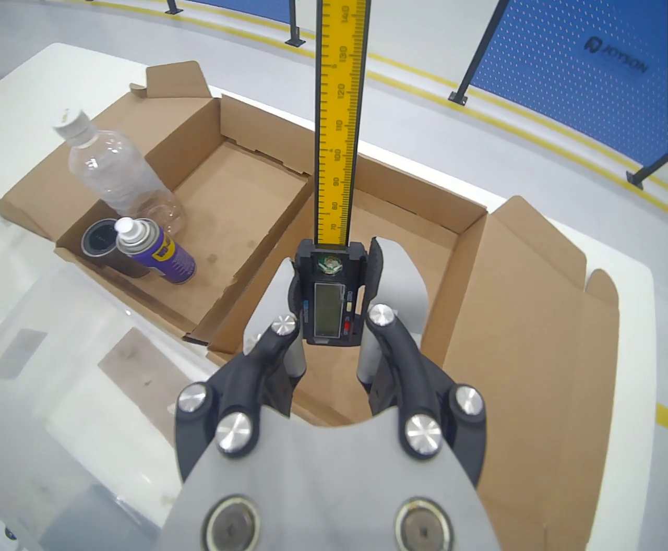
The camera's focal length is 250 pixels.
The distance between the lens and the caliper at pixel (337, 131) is 0.10 metres.
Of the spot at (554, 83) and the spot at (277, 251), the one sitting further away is the spot at (554, 83).
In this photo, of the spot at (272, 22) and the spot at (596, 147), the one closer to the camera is the spot at (596, 147).
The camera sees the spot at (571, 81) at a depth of 1.47 metres.
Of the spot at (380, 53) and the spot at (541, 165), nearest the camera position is the spot at (541, 165).
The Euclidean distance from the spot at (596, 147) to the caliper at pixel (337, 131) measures 2.63 metres.
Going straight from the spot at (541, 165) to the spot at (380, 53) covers 1.46 metres.
